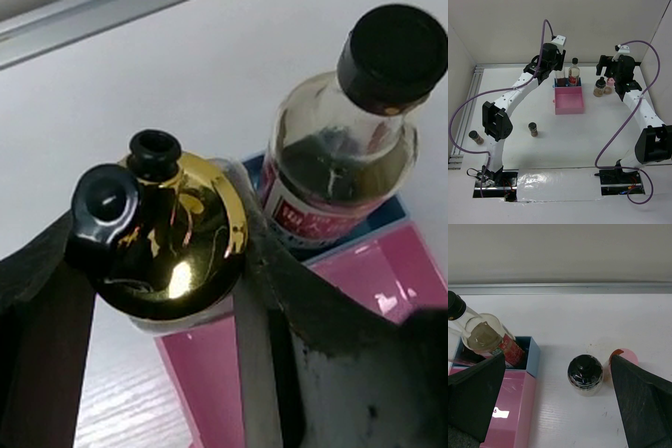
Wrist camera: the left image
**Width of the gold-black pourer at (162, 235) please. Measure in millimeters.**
Roughly 39 mm.

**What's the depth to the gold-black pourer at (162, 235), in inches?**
Roughly 4.7 in.

